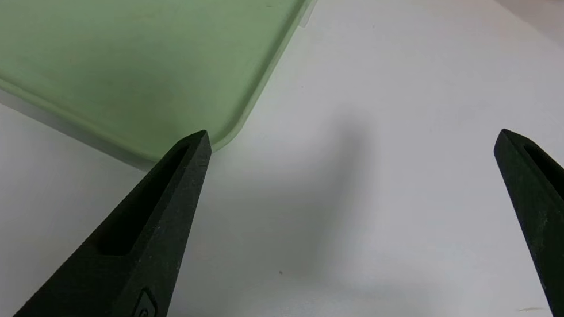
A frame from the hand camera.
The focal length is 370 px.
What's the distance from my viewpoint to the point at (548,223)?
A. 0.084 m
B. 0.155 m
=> A. 0.084 m
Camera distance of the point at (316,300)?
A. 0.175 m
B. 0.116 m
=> A. 0.175 m
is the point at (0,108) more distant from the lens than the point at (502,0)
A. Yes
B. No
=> B. No
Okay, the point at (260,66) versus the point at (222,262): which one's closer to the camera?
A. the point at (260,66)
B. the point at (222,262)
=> B. the point at (222,262)
